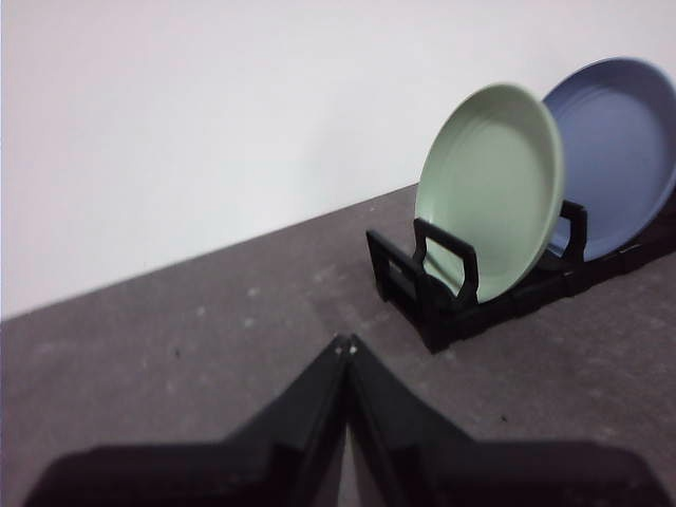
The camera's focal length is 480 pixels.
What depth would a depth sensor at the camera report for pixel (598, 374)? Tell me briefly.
That's 34.1 cm.
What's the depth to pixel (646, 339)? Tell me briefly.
Maybe 36.2 cm.
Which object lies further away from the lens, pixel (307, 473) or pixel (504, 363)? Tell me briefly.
Pixel (504, 363) sits farther back.
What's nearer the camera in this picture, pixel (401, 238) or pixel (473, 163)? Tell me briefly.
That's pixel (473, 163).
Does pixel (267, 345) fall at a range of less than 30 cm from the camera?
No.
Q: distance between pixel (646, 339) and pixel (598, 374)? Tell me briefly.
They're about 5.6 cm apart.
